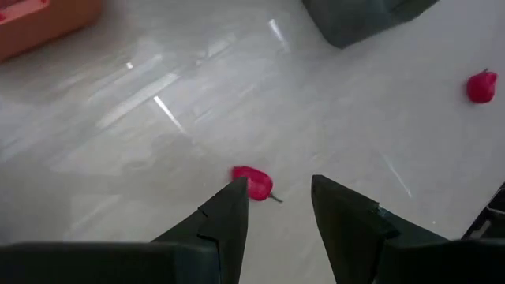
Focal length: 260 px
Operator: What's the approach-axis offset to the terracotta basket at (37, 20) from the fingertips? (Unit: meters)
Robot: 0.080 meters
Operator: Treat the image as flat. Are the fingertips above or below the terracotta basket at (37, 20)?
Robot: below
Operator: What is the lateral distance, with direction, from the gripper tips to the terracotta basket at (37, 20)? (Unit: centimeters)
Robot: 14.7 centimeters to the left
